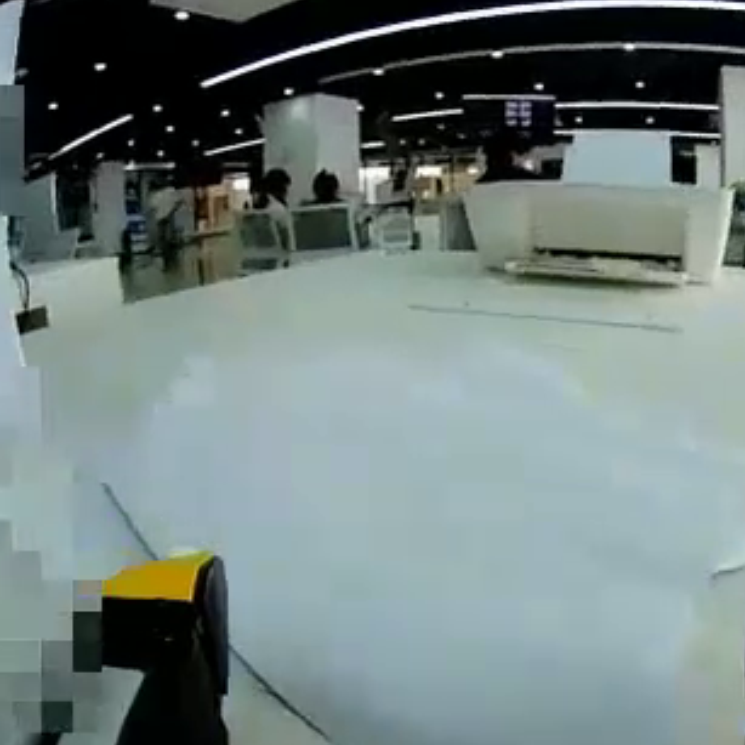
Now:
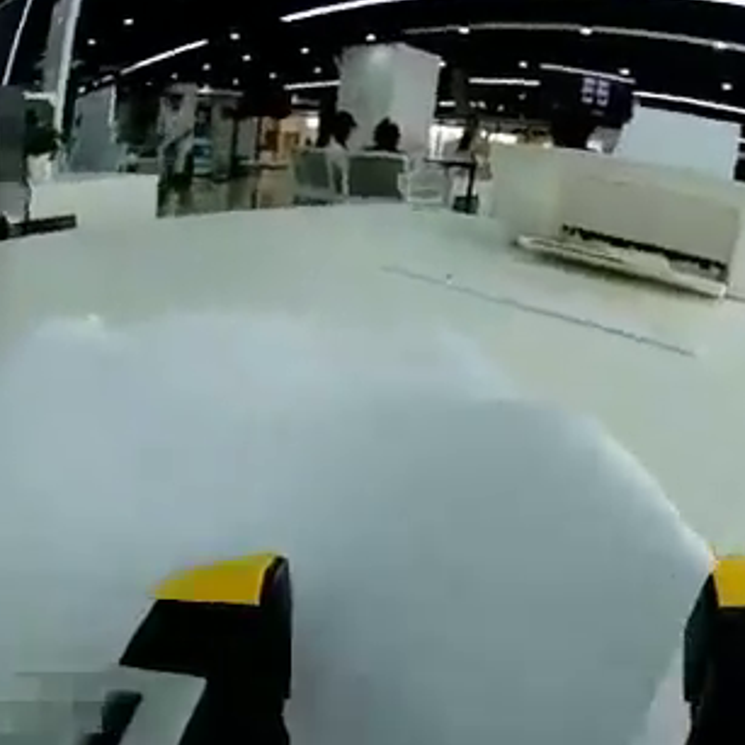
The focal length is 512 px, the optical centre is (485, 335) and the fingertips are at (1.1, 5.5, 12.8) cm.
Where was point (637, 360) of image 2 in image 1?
[637, 342]
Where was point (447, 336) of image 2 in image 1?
[475, 355]
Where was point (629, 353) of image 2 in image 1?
[630, 338]
